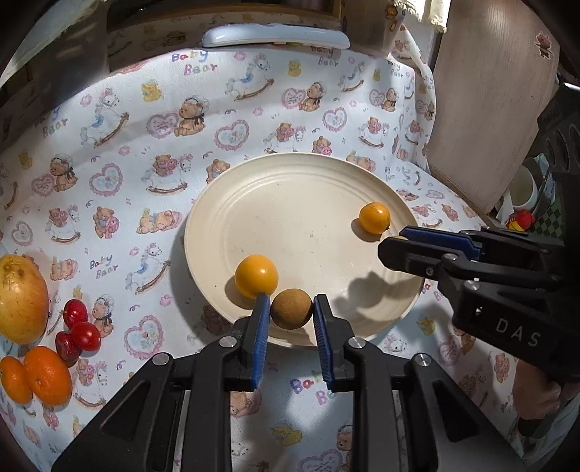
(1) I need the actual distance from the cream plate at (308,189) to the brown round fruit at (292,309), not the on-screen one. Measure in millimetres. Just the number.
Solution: 140
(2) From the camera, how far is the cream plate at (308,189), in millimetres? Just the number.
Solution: 220
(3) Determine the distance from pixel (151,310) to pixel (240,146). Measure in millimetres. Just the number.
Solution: 174
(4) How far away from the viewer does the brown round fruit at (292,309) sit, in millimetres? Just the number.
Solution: 113
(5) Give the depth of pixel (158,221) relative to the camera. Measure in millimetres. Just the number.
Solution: 190
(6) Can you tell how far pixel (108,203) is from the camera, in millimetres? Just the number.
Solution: 162
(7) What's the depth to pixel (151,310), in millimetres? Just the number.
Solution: 140
